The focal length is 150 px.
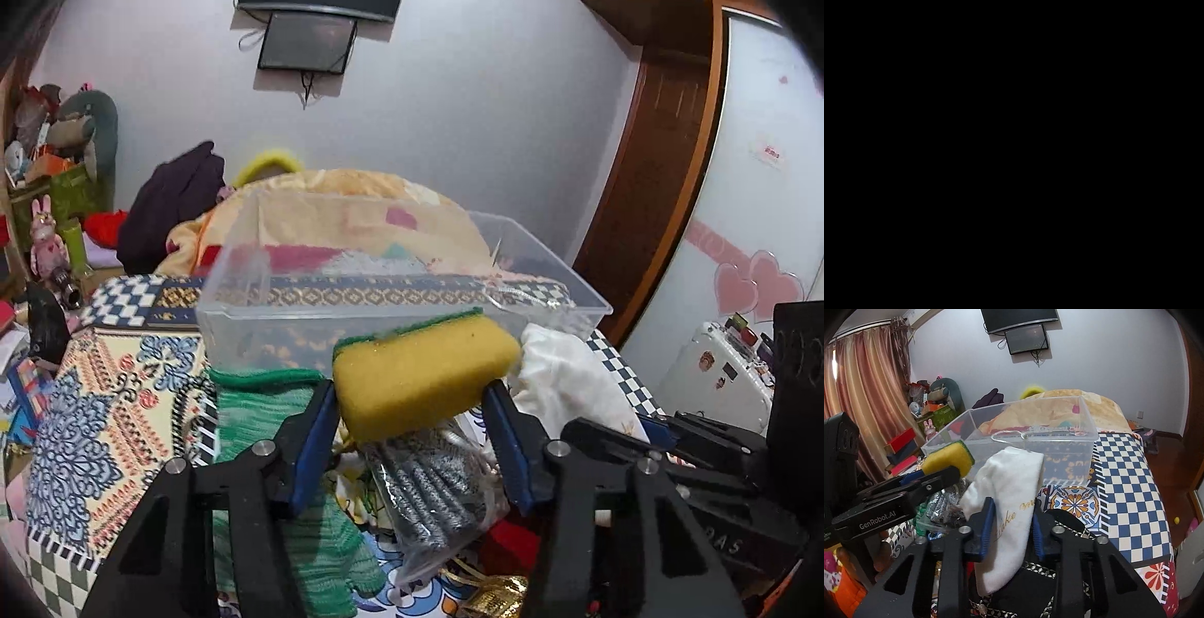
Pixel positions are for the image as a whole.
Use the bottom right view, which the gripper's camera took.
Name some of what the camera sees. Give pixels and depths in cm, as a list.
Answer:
- white cloth pouch (1011, 499): 10.7 cm

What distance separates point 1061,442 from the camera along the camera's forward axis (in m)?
0.136

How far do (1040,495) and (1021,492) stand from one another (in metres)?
0.080

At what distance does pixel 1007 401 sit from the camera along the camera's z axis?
158.3 cm

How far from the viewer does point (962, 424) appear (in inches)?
11.97

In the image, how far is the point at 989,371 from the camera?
1.390m

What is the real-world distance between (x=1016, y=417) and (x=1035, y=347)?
50.66 inches

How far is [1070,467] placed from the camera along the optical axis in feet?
0.510

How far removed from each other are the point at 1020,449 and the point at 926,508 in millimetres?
139

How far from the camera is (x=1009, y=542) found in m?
0.090

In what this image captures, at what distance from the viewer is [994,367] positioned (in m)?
1.350

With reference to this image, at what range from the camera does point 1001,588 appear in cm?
7.5

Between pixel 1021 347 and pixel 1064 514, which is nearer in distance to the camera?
pixel 1064 514

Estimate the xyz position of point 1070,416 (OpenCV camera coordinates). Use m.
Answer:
(0.119, -0.098, 0.258)

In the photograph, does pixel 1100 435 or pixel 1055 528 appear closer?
pixel 1055 528

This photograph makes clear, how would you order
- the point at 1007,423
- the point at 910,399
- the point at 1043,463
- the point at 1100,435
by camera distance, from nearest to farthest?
the point at 1043,463
the point at 1100,435
the point at 1007,423
the point at 910,399

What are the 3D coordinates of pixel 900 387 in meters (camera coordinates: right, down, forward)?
(-1.510, -1.103, 1.395)

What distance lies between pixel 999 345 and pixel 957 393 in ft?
2.532
